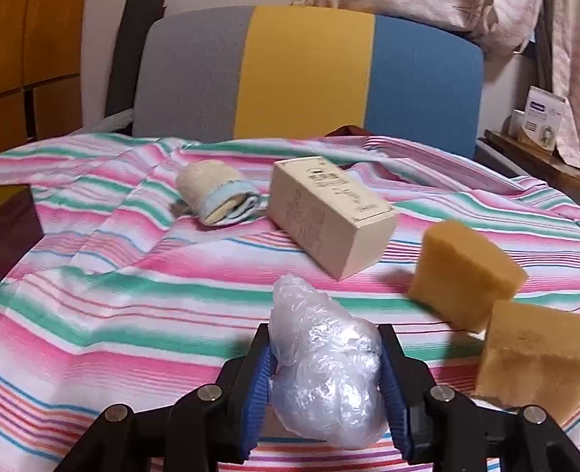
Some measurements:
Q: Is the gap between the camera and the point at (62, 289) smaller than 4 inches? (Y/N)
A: N
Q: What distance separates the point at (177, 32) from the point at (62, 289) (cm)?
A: 99.3 centimeters
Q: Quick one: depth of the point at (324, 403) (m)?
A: 0.084 meters
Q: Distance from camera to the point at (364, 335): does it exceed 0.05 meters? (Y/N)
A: Y
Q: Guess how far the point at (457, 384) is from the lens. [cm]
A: 14.6 centimeters
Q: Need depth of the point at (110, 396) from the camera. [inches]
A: 4.9 inches
